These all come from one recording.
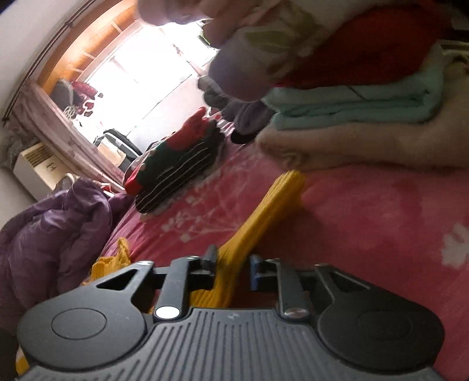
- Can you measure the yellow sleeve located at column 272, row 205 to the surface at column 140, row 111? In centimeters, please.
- 366.1cm
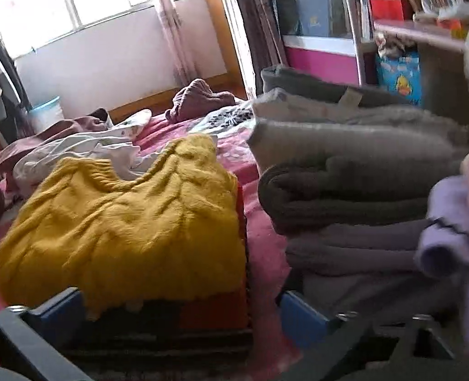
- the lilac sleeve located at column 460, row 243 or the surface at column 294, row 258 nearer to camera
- the lilac sleeve located at column 460, row 243
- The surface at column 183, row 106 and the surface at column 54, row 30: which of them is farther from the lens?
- the surface at column 54, row 30
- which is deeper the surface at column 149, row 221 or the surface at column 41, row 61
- the surface at column 41, row 61
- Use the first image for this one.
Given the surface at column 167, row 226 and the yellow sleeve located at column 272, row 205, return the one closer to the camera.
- the yellow sleeve located at column 272, row 205
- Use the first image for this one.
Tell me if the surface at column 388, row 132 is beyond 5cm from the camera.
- yes
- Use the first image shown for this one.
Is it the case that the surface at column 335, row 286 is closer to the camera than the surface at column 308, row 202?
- yes
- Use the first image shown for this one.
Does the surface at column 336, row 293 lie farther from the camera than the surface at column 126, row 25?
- no
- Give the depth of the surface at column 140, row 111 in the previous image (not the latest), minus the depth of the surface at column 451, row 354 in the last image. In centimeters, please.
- 309.3cm
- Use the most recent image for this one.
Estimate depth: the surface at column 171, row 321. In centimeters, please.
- 22.6cm
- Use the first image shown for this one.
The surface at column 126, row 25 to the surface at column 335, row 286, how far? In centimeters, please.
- 401.7cm
